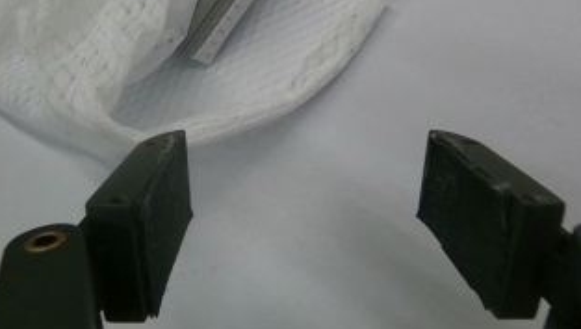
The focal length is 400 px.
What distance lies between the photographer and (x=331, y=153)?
0.161 meters

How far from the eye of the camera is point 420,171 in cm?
14.9

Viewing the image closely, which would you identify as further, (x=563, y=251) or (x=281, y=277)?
(x=281, y=277)

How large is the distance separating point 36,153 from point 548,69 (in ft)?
0.753

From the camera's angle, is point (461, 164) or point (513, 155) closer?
point (461, 164)

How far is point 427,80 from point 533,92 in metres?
0.039

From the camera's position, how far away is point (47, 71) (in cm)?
15.4

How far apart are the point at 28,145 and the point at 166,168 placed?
152 mm

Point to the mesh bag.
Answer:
[121, 45]

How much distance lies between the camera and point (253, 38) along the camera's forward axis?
198 mm

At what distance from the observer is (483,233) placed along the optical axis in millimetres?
79

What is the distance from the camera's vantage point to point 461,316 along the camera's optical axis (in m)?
0.124

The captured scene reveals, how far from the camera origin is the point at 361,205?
14.8 centimetres

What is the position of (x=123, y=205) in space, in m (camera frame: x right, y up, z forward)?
(-0.028, -0.007, 0.068)

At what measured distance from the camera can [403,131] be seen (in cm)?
15.9

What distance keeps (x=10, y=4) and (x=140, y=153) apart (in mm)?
158

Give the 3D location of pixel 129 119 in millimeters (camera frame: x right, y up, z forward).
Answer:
(-78, 21, 191)

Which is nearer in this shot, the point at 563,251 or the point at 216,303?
the point at 563,251
